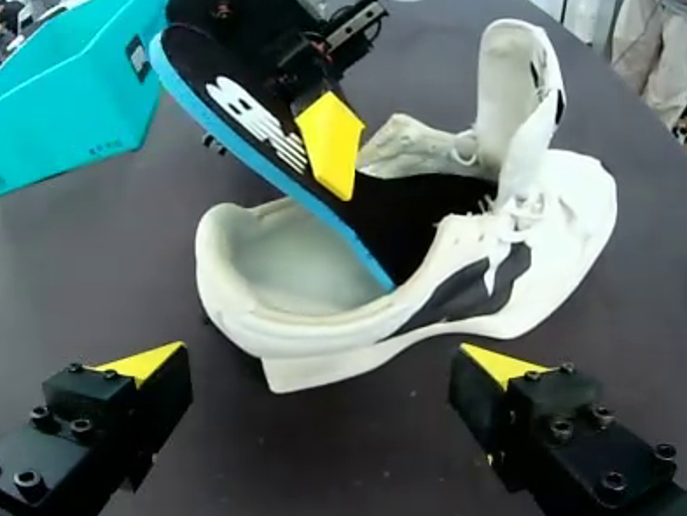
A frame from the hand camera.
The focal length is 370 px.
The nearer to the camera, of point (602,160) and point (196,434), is point (196,434).
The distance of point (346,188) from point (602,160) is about 308 mm.
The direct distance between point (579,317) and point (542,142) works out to 170 mm.
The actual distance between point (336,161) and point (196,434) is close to 198 mm.
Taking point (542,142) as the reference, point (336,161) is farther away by 23 mm.
